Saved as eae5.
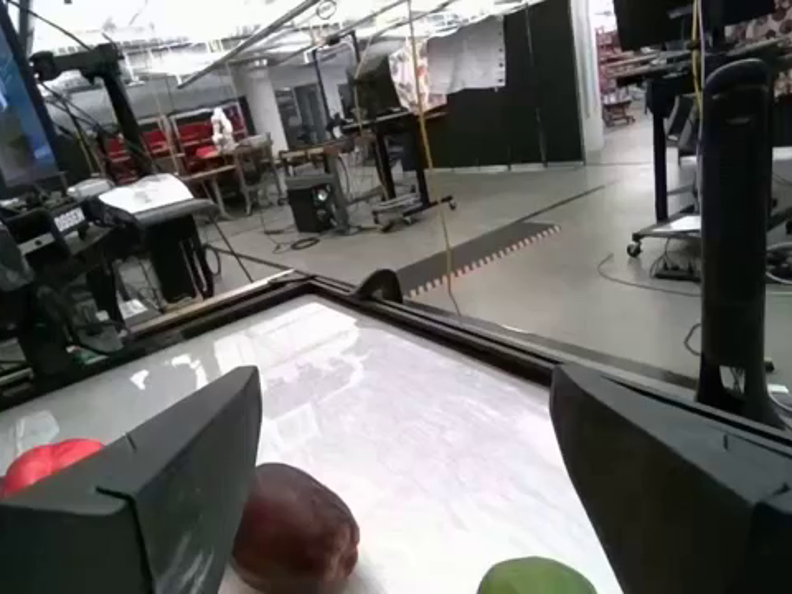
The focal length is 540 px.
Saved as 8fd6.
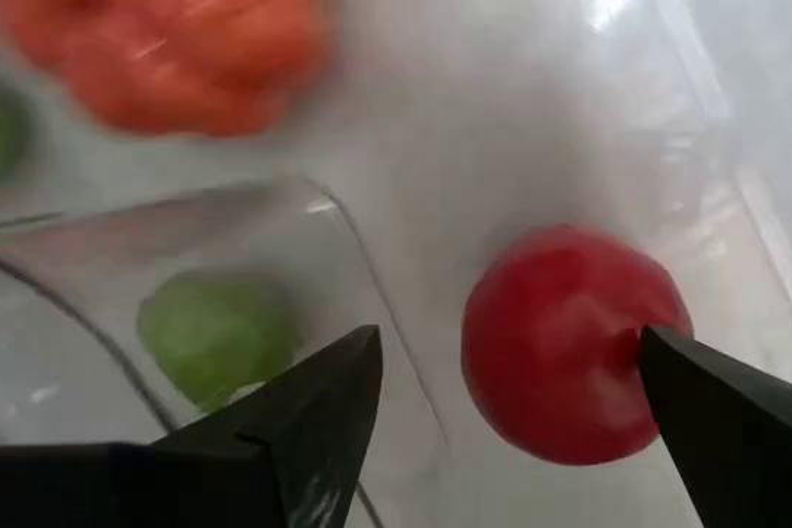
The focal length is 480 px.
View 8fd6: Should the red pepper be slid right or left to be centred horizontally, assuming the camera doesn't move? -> right
